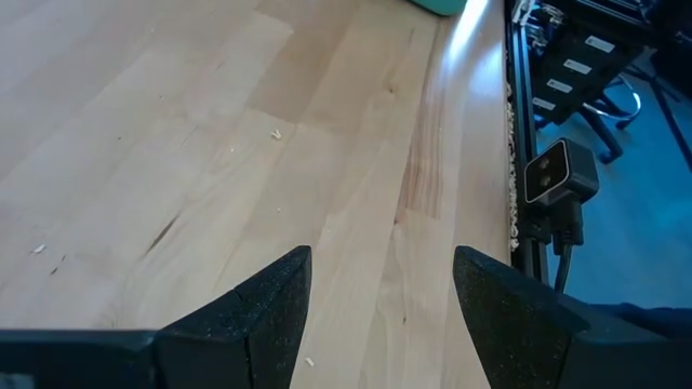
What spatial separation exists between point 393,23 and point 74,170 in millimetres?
353

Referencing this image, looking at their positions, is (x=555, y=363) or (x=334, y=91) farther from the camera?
(x=334, y=91)

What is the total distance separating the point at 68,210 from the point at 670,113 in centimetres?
314.3

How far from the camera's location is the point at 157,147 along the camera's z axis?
0.803 feet

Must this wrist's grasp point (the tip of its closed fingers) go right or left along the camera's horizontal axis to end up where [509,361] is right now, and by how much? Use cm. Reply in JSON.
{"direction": "right", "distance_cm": 2.4}

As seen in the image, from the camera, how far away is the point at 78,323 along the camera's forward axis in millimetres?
178

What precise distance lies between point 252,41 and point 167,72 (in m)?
0.09

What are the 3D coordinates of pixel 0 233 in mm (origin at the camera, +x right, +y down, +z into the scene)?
(-192, 20, 191)

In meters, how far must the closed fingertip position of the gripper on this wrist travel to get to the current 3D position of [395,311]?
0.13

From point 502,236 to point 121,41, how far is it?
0.35 m

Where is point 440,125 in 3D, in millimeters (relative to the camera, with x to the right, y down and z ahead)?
(87, -69, 334)

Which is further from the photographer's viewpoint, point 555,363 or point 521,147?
point 521,147

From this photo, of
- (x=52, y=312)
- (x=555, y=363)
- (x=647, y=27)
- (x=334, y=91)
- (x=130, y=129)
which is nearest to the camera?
(x=555, y=363)

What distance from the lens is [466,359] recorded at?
0.22 metres

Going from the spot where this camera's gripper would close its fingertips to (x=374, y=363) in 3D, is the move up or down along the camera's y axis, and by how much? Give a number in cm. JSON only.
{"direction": "down", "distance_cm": 7.8}

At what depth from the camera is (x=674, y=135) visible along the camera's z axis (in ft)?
7.04

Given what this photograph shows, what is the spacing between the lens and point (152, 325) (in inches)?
7.32

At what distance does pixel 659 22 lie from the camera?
0.55 metres

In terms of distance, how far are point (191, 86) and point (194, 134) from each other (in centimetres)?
5.1

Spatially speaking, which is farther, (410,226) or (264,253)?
(410,226)

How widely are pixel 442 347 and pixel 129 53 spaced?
1.073 feet

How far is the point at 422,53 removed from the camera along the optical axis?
39.3 centimetres

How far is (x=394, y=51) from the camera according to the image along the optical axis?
381 millimetres

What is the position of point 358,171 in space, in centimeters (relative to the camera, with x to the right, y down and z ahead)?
(0.7, -2.1, 27.9)

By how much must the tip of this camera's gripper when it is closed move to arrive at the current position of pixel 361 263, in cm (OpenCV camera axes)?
(-0.2, 2.5, 12.8)

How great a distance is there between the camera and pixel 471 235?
274 millimetres

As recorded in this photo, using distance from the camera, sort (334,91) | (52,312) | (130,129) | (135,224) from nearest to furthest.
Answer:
(52,312) → (135,224) → (130,129) → (334,91)
